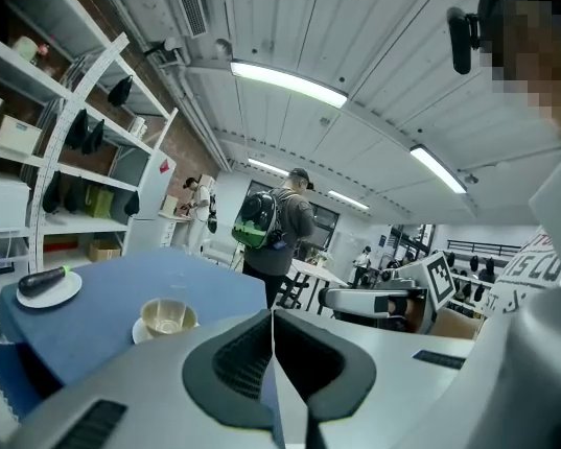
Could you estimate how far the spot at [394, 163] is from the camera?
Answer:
The depth is 238 cm.
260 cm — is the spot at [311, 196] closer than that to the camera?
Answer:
No.
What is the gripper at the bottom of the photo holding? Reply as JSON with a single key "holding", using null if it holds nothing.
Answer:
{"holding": null}
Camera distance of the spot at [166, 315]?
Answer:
Close to 27 cm.
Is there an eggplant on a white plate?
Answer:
Yes, on the blue table.
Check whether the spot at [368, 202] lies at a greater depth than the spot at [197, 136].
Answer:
Yes.
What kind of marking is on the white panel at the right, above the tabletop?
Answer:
A black-and-white square marker pattern
